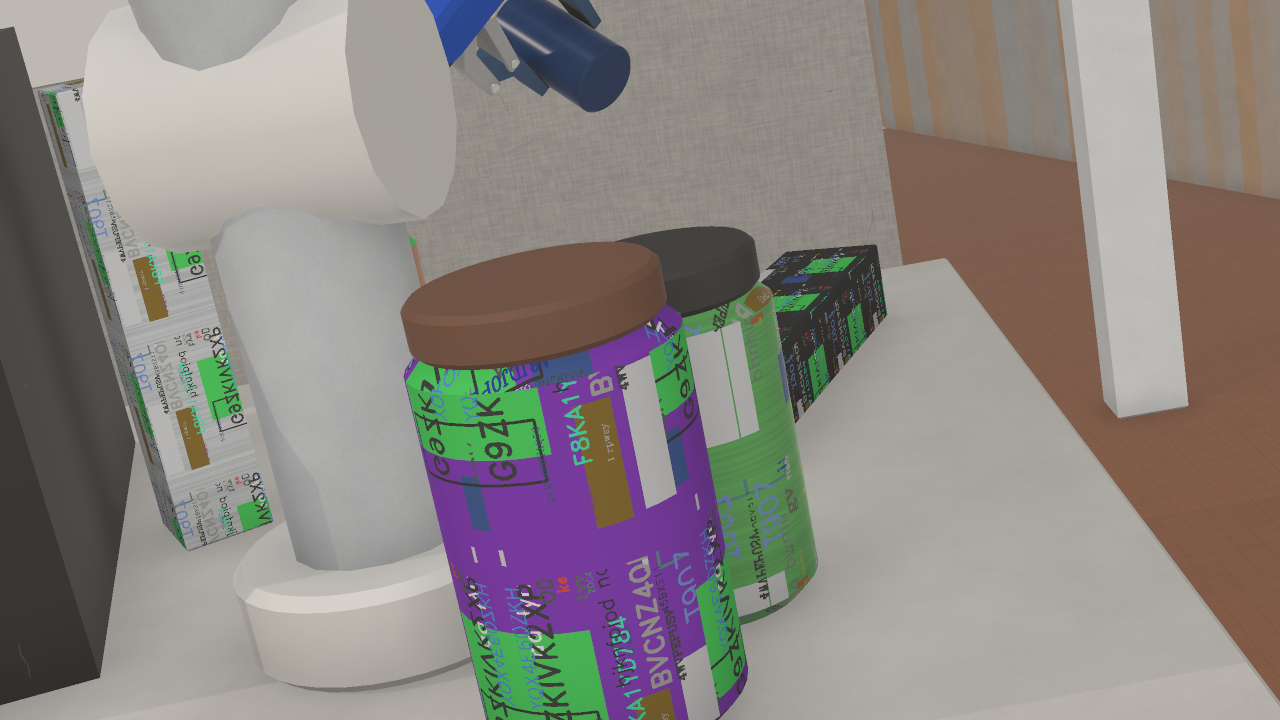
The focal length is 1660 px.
**Which is nearer to us in this shot, the jar @ (574, 487) or the cylinder @ (566, 52)? Answer in a sentence.**
Measured from the camera, the closer of the jar @ (574, 487) and the cylinder @ (566, 52) is the jar.

**I'm trying to figure out if the spot at (920, 169) or the box @ (163, 352) is closer to the camera. Which? Answer in a sentence.**
Of the spot at (920, 169) and the box @ (163, 352), the lower depth value goes to the box @ (163, 352).

**How much distance lies between the box @ (163, 352) and the spot at (847, 244), point to point (millimeters)? Answer in a sentence.**
Measured point to point, the box @ (163, 352) and the spot at (847, 244) are 671 mm apart.

